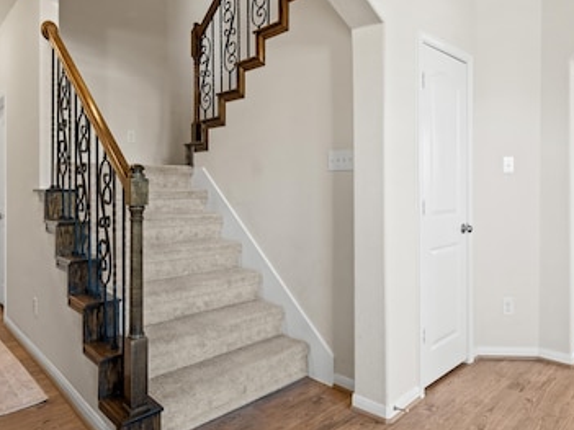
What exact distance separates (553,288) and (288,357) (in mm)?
1871

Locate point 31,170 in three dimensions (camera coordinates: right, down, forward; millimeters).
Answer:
(-1838, -329, 3382)

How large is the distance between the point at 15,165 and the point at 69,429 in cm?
224

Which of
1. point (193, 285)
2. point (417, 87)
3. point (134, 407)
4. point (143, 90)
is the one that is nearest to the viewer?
point (134, 407)

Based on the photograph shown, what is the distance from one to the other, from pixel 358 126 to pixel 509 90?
4.60 ft

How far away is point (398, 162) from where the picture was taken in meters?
2.44

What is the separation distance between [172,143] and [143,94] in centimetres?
64

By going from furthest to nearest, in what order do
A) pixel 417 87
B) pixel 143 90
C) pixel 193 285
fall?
pixel 143 90 > pixel 193 285 > pixel 417 87

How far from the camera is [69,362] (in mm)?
2732

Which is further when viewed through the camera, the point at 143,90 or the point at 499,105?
the point at 143,90

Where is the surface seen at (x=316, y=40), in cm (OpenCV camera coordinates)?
(19, -112, 284)

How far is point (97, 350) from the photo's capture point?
92.6 inches

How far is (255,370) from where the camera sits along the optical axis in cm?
267

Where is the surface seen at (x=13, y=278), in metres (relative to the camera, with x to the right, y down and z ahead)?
(-2.19, 0.50, 3.82)

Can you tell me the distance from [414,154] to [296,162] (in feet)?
2.66

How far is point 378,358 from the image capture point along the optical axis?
95.6 inches

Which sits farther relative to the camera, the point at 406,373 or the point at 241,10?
the point at 241,10

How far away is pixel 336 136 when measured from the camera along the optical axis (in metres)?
2.77

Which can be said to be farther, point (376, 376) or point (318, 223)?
point (318, 223)

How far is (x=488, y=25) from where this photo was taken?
312 cm

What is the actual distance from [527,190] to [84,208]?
2961mm

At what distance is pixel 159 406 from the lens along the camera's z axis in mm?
2196

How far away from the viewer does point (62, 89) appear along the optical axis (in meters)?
3.08
